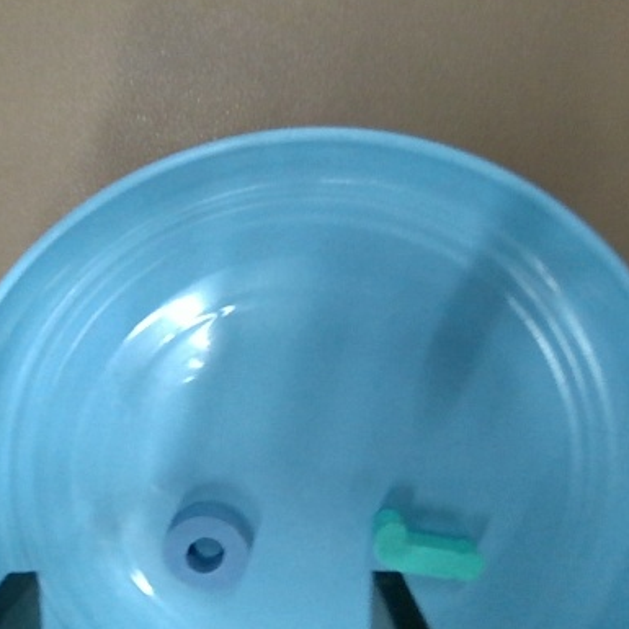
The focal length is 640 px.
- Is the gripper more to the left than the blue plate located at (291,335) is? Answer yes or no.
- yes
- How far ahead of the fingertips, along the gripper's axis, is the blue plate located at (291,335)? Use cm. Tell me briefly.
- I'd say 1.2 cm.
- vertical distance from gripper axis to the blue plate located at (291,335) (tool frame)? Use cm. Tell me briefly.
- 6.6 cm up relative to the gripper axis.
